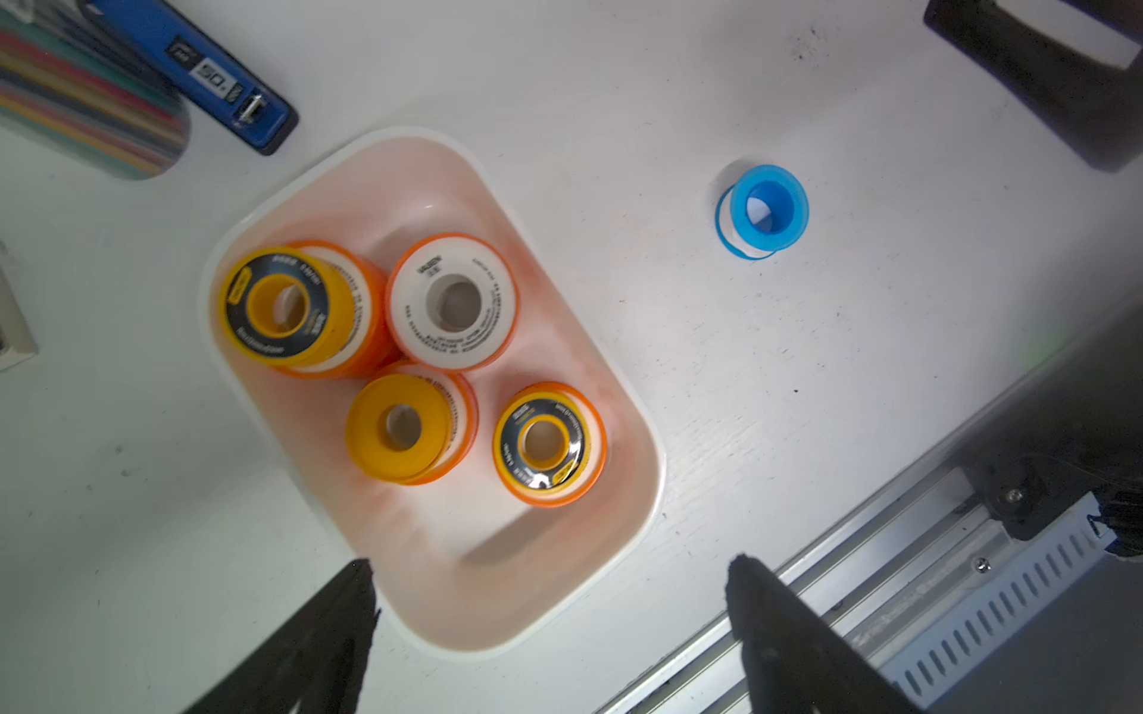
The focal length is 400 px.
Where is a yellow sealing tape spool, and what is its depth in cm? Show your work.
Location: (394, 450)
Edge pixels: (349, 411), (445, 444)
Span in pixels = √((445 − 349)² + (444 − 411)²) = 102 px
True span ≈ 5.6 cm
Depth = focal length × true span ÷ span in pixels = 400 × 5.6 ÷ 102 = 22.0 cm
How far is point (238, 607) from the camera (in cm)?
25.3
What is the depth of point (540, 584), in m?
0.227
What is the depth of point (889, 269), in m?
0.289
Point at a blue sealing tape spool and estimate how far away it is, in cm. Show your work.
Location: (756, 239)
Edge pixels: (735, 184), (790, 245)
Span in pixels = √((790 − 735)² + (245 − 184)²) = 82 px
True span ≈ 5.2 cm
Depth = focal length × true span ÷ span in pixels = 400 × 5.2 ÷ 82 = 25.4 cm
